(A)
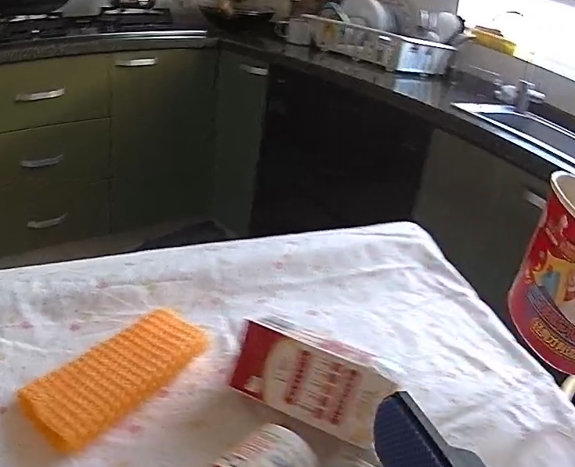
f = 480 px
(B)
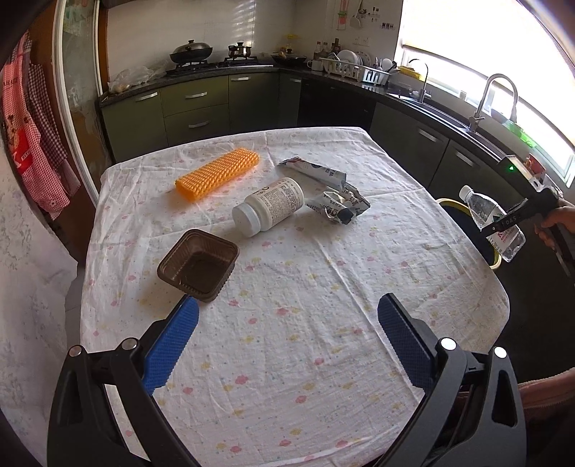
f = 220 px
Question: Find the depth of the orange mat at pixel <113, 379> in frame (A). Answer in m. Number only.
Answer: 0.30

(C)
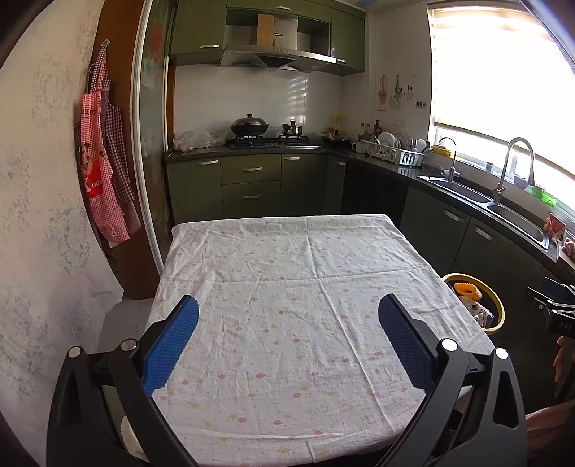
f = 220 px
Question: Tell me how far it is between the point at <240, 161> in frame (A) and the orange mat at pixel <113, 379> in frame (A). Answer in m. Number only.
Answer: 1.40

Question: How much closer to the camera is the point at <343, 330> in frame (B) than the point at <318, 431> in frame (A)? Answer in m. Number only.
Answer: 0.12

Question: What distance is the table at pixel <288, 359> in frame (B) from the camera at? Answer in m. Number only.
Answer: 0.17

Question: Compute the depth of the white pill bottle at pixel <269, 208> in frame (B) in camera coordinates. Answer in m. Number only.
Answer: 0.24

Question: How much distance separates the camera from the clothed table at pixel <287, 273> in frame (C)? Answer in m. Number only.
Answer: 0.43

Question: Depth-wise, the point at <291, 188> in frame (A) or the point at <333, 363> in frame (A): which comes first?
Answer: point at <333, 363> in frame (A)

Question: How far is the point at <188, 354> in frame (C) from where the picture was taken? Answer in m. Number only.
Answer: 0.25

